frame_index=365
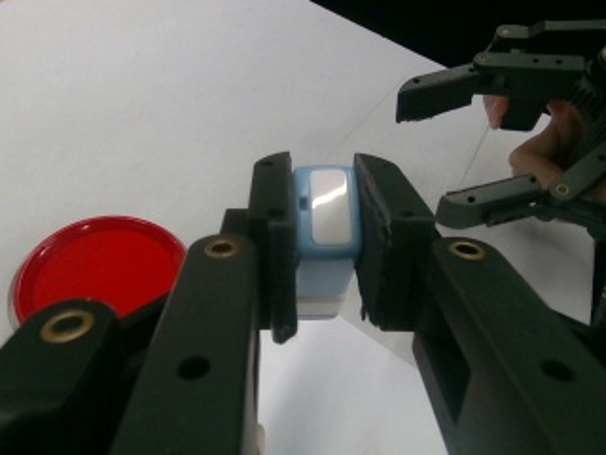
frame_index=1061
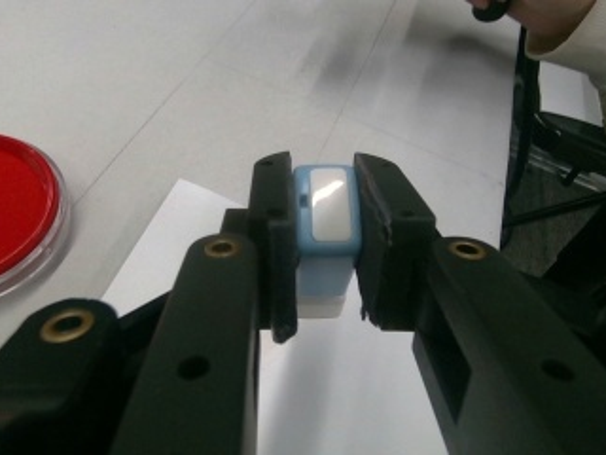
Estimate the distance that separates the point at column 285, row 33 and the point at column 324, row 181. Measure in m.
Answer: 0.22 m.
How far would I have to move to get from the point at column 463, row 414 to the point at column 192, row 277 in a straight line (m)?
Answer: 0.05 m.
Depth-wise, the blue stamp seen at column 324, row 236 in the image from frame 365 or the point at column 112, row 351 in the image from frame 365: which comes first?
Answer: The point at column 112, row 351 in the image from frame 365.
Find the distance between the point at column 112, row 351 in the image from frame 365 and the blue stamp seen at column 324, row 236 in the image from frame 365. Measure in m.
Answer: 0.05 m.
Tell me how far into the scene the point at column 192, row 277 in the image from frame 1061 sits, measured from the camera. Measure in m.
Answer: 0.07 m.
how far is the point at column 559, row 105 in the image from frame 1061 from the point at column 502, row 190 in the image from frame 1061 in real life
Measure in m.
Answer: 0.65 m.
